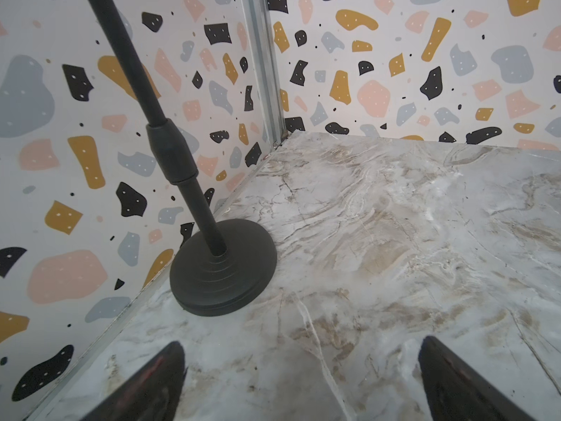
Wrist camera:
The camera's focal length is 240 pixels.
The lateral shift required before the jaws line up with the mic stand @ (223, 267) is 3.1in to the left.
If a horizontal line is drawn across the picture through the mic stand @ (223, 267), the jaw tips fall below it.
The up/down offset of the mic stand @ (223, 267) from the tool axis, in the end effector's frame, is 2.6in down.
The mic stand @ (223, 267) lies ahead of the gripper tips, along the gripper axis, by 5.2in.
